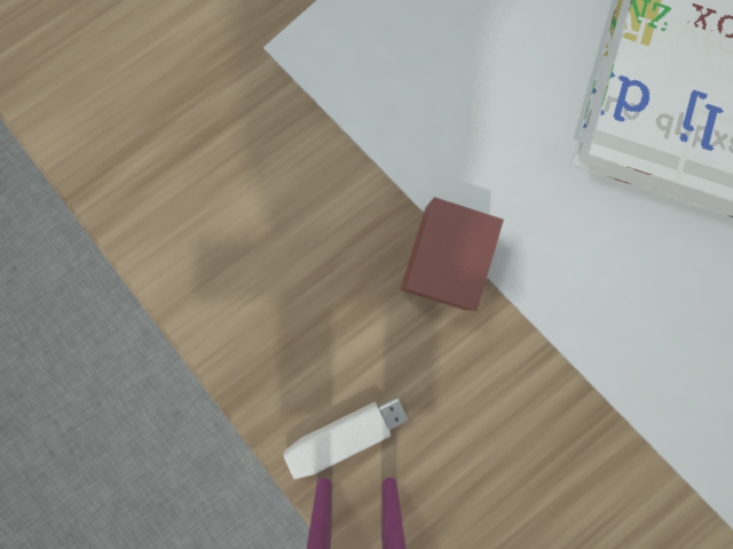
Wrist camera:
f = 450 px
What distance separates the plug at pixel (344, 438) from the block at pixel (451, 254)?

6.5 cm

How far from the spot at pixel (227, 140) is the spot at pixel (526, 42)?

10.8 cm

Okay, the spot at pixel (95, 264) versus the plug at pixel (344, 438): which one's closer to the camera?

the plug at pixel (344, 438)

